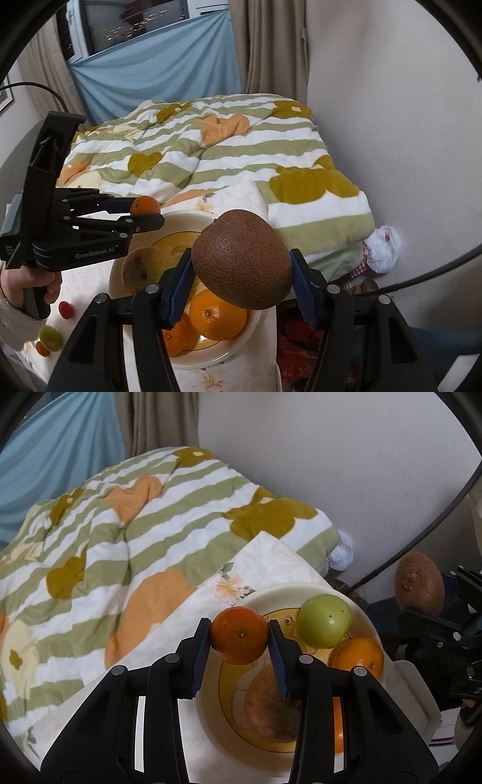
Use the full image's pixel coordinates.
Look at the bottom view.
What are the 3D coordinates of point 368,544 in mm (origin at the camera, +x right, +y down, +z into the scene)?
(484, -121, 570)

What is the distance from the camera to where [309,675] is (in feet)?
0.212

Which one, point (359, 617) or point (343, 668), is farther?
point (359, 617)

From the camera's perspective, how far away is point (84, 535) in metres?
0.434

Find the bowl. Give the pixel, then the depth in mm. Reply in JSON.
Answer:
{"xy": [271, 594], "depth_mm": 178}

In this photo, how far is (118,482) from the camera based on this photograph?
0.584m

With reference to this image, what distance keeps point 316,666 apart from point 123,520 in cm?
60.2

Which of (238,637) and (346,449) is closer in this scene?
(238,637)

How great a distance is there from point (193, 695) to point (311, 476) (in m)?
0.743

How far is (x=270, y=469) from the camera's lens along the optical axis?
717 mm

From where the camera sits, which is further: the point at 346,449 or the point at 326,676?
the point at 346,449

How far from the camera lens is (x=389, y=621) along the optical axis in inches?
15.33

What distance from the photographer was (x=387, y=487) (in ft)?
1.300

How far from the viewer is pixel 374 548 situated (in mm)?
556

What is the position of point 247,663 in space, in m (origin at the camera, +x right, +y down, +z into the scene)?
(0.005, 0.052, 0.102)

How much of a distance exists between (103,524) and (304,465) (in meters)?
0.716

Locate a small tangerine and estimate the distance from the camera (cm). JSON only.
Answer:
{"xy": [239, 634], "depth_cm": 9.8}

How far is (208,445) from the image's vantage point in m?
0.885

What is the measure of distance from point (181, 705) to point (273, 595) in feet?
0.476
